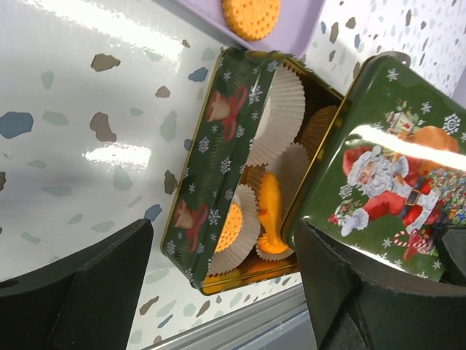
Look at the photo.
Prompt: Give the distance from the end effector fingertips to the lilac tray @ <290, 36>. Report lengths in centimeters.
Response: ~17.2 centimetres

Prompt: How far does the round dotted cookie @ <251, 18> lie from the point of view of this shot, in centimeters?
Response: ~18.8 centimetres

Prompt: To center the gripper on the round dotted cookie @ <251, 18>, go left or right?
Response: Right

